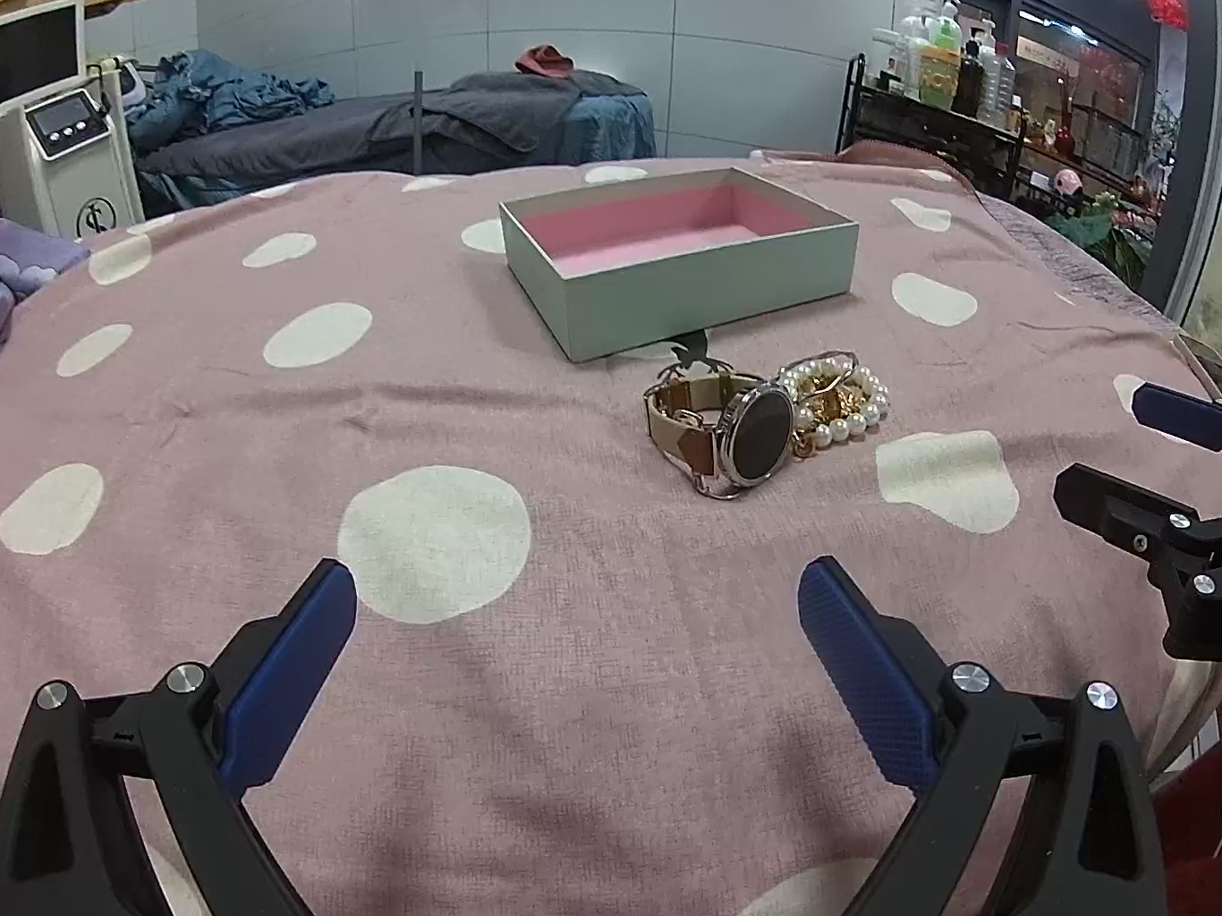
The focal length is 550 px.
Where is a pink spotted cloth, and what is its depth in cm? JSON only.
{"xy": [576, 751], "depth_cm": 12.3}
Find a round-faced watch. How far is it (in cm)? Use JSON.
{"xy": [741, 449], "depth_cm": 19.1}
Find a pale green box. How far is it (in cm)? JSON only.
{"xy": [636, 303], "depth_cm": 27.8}
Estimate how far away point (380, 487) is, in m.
0.200
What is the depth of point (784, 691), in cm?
13.2
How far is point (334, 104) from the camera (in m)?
1.556
